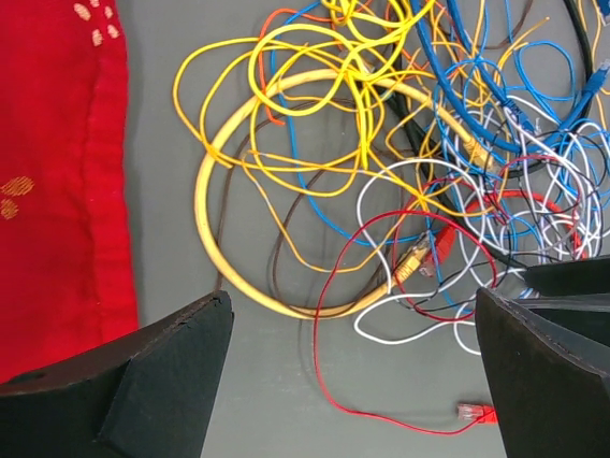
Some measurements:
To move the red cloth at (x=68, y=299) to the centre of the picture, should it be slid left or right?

Right.

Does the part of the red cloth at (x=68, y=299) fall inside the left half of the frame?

Yes.

